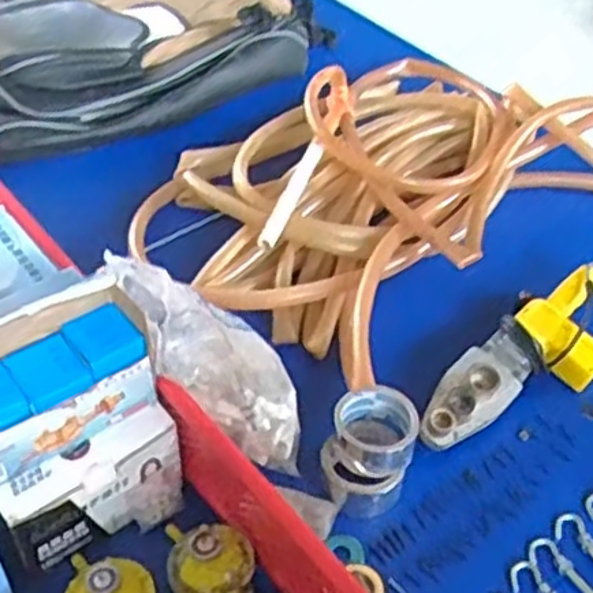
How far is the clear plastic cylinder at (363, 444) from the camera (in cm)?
92.6
